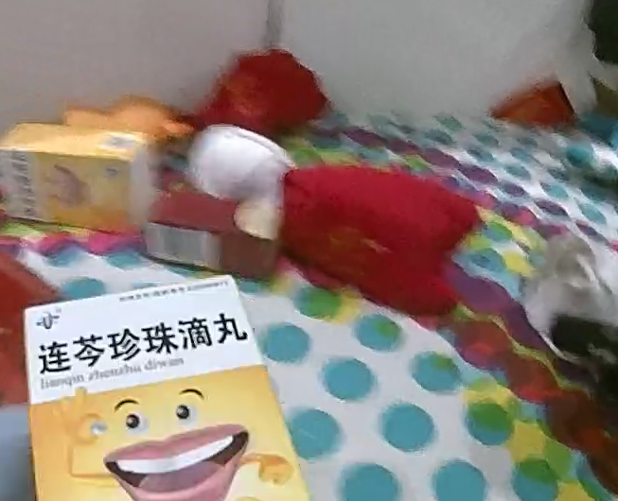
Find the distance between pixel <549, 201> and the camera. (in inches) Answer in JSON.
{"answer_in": 15.9}

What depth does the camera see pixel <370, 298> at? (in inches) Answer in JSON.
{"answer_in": 11.4}

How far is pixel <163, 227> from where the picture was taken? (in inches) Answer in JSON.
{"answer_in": 10.9}

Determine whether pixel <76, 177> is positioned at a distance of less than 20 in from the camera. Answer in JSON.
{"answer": true}

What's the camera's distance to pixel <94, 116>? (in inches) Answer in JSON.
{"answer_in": 13.2}

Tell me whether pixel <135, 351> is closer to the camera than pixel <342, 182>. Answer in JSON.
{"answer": true}

